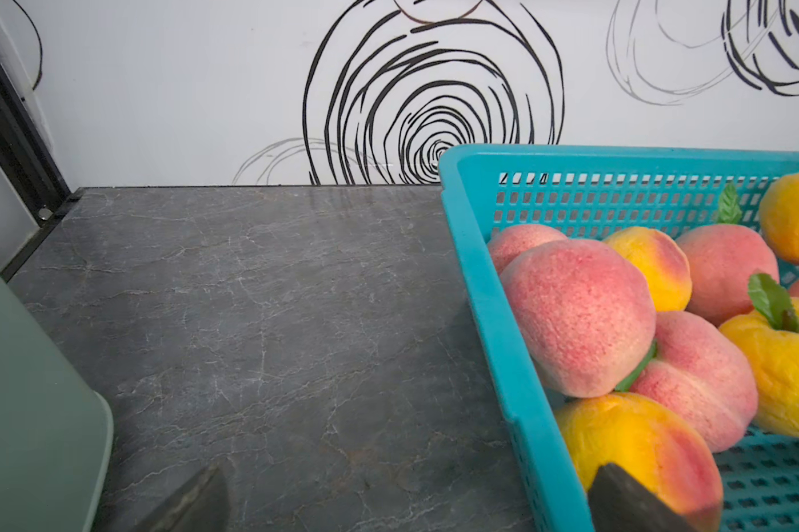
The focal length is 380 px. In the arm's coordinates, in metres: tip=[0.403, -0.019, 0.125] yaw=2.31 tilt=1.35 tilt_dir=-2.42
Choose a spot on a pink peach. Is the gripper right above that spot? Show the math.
Pink peach: pixel (577, 292)
Where the gripper would land: below the image
Gap right in the image ≈ 0.076 m
Gap up in the image ≈ 0.081 m
Image right, in the arm's axes = (cos(yaw), sin(yaw)) = (cos(2.31), sin(2.31)) = (-0.674, 0.739)
Image up, in the arm's axes = (-sin(yaw), cos(yaw)) = (-0.739, -0.674)
Move = gap right × image right + gap up × image up = 0.076 × (-0.674, 0.739) + 0.081 × (-0.739, -0.674) = (-0.111, 0.002) m
New position = tip + move = (0.403, -0.019) + (-0.111, 0.002) = (0.292, -0.017) m
Distance to move = √((-0.111)² + 0.002²) = 0.111 m
Lined up (within 0.02 m)? 0.111 ≥ 0.02, so no
